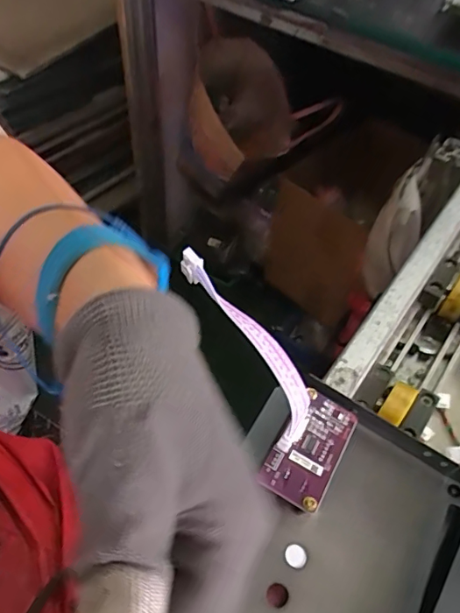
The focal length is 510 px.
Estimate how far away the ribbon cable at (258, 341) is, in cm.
24.8
